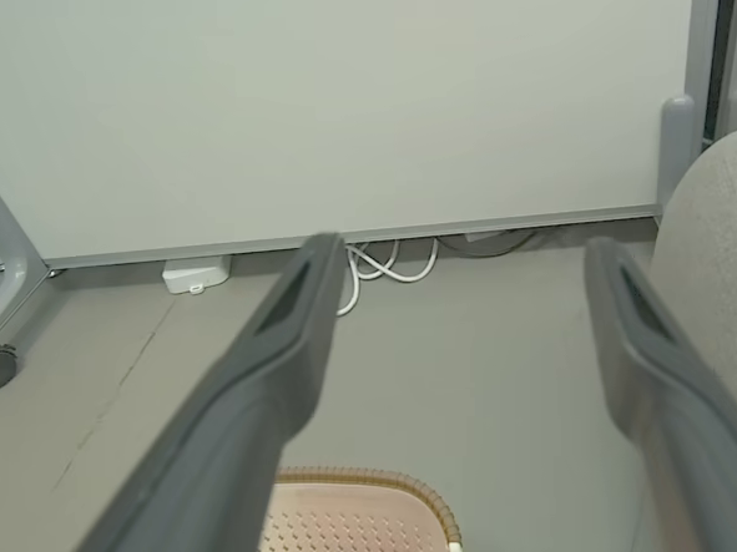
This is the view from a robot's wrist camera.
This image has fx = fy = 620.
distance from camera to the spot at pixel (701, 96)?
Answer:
Roughly 663 mm
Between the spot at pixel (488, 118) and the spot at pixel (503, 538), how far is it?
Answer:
Roughly 467 mm
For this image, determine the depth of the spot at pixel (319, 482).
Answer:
Roughly 499 mm
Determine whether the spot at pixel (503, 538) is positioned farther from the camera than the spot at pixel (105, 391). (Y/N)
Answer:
N
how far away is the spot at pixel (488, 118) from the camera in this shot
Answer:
Roughly 727 mm
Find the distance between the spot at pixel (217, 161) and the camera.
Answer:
Roughly 832 mm
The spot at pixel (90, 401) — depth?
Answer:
Roughly 857 mm
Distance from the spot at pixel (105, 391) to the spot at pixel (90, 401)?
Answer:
Roughly 20 mm
